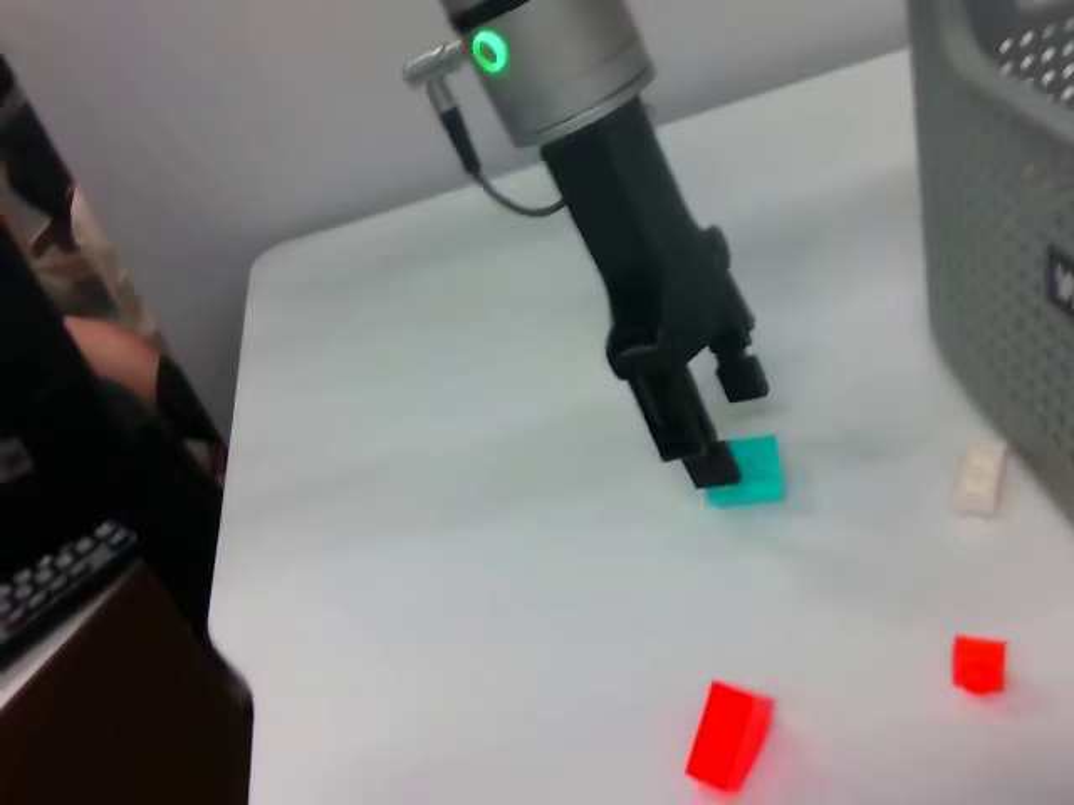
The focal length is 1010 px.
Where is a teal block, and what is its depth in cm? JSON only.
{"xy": [750, 472], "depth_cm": 42.3}
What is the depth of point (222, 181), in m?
0.734
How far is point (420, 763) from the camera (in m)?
0.367
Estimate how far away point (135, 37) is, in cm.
67.0
